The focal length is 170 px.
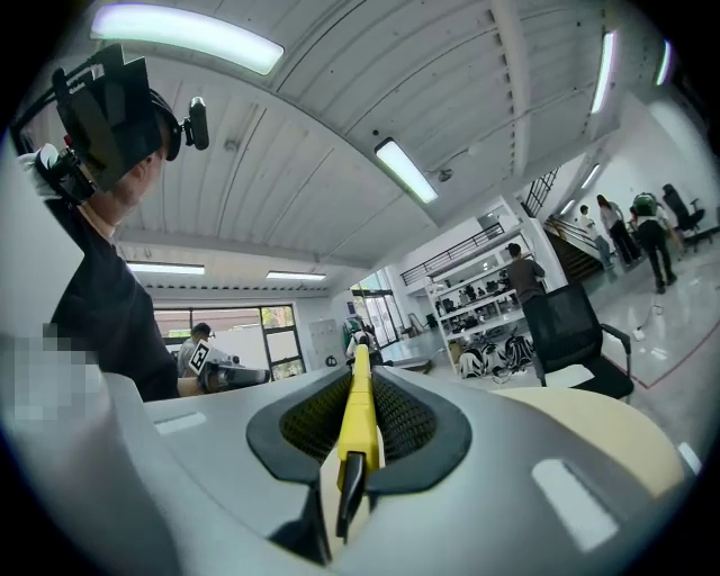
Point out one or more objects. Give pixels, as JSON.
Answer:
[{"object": "knife", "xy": [361, 416]}]

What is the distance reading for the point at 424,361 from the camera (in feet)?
11.17

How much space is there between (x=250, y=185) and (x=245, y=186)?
5.0 centimetres

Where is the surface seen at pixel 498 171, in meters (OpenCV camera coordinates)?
(2.424, -2.007, 2.177)

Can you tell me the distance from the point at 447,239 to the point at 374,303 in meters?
5.46

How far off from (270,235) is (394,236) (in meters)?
2.43

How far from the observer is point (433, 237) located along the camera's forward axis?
3.48 meters

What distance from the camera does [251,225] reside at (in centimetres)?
199.6

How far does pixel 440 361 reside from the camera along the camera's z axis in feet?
10.86

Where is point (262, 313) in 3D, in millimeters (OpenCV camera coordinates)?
(-2644, 758, 4135)

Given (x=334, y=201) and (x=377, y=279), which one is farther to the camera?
(x=377, y=279)

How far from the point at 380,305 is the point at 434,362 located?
10.063ft

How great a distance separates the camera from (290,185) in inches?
65.40

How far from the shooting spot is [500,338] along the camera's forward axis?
2.34 meters

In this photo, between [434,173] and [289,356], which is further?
[289,356]

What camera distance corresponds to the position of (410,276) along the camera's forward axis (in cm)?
669.2

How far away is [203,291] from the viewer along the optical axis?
9.651 ft

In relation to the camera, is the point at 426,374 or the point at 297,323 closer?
the point at 426,374
